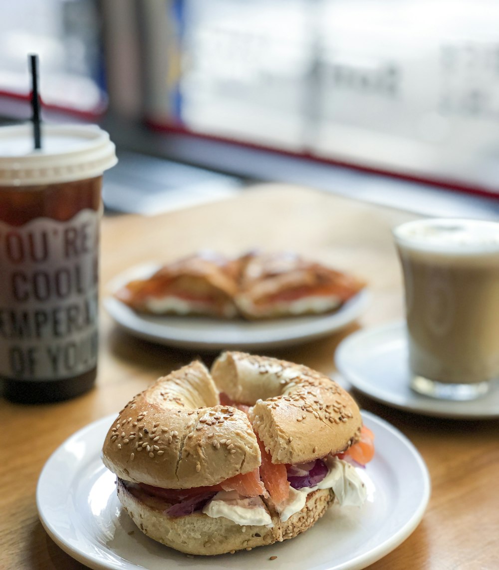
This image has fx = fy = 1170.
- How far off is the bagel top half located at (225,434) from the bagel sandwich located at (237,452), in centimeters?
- Roughly 1.1 centimeters.
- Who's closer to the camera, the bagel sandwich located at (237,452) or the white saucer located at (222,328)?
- the bagel sandwich
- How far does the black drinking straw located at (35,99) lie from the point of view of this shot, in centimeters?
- I'd say 65.2 centimeters.
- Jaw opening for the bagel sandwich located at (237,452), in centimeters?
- I'd estimate 11.9 centimeters.
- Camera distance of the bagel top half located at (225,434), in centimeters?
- The camera is 51.7 centimeters from the bagel top half located at (225,434).
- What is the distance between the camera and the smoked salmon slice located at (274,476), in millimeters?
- It's roughly 525 millimeters from the lens.
